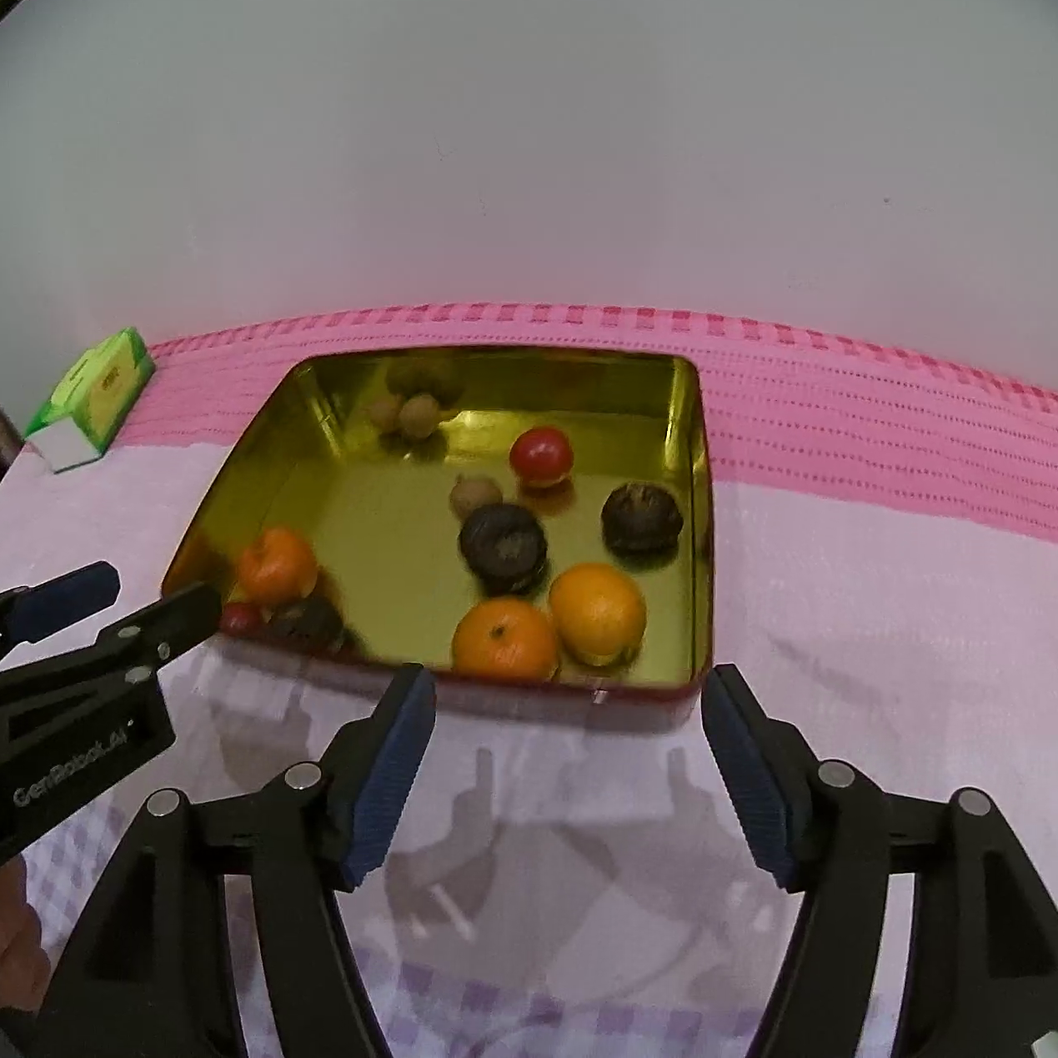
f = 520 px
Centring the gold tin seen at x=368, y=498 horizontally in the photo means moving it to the right.
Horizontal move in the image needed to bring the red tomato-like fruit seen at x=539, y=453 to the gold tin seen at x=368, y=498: left.
